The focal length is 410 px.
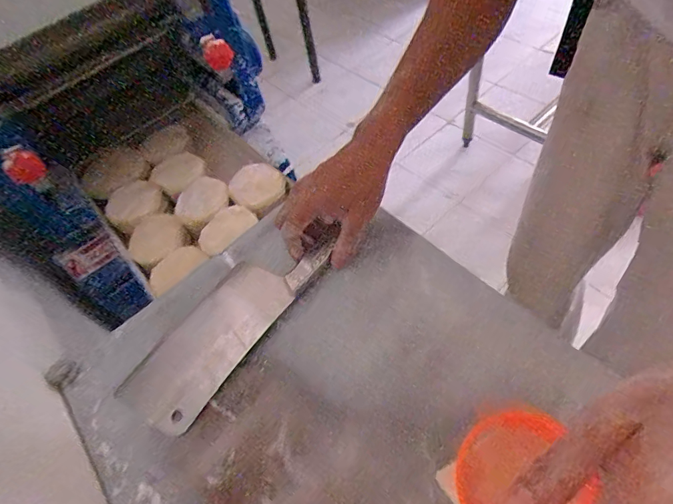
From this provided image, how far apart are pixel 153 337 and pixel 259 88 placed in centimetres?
39.5

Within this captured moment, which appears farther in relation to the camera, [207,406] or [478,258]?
[478,258]

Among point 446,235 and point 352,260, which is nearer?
point 352,260

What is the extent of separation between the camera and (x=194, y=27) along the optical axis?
1.604 ft

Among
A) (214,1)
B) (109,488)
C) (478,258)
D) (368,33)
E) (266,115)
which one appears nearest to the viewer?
(109,488)

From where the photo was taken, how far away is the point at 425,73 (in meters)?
0.421

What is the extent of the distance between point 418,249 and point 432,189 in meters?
1.082

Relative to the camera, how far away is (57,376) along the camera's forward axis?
0.400m

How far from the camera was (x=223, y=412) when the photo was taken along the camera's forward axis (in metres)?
0.384

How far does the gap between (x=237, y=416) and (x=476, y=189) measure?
4.246 feet

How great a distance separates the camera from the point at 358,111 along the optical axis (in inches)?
31.82

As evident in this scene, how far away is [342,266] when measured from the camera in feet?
1.433

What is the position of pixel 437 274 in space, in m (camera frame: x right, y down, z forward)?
(0.109, 0.025, 0.442)

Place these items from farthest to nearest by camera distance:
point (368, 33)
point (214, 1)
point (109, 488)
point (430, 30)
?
1. point (368, 33)
2. point (214, 1)
3. point (430, 30)
4. point (109, 488)

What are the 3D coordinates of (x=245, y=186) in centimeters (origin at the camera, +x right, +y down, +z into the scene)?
(-12.4, -8.9, 55.9)

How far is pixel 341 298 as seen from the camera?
1.418 ft

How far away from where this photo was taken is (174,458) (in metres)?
0.366

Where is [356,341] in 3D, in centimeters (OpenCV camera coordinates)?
(2.1, 9.3, 42.4)

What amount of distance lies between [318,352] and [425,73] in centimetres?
30.5

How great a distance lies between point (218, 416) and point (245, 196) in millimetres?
285

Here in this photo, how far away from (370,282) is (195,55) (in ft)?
1.188

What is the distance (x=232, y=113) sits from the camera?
620 millimetres
